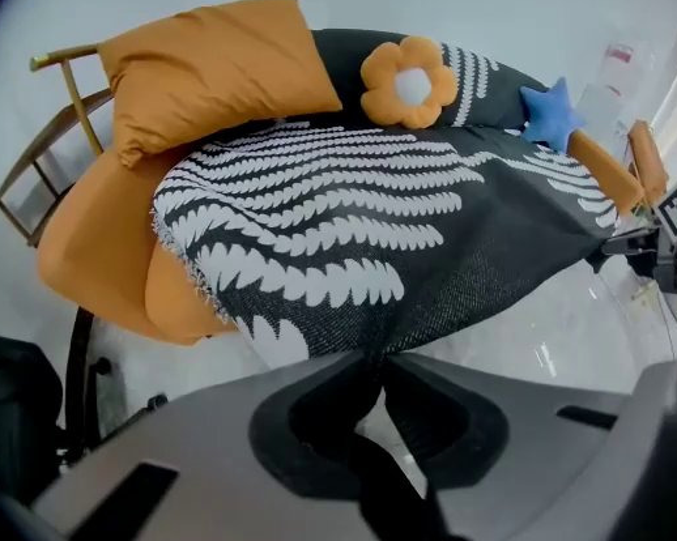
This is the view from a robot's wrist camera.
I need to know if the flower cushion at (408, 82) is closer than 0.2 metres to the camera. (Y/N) N.
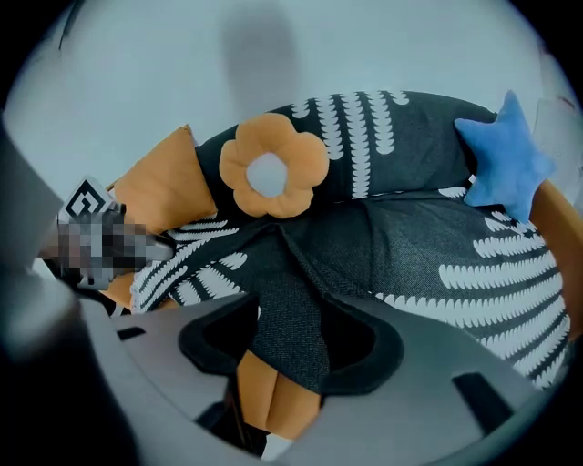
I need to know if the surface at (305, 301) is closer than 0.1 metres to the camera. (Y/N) N.
